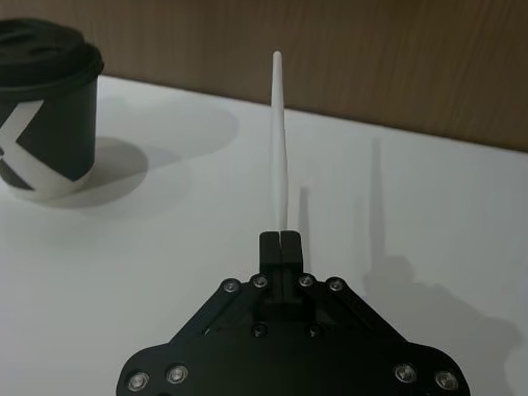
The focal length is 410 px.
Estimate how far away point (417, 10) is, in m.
0.375
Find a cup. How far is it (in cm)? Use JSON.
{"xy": [25, 73], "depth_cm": 23.3}
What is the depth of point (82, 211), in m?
0.290
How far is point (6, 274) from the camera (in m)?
0.239
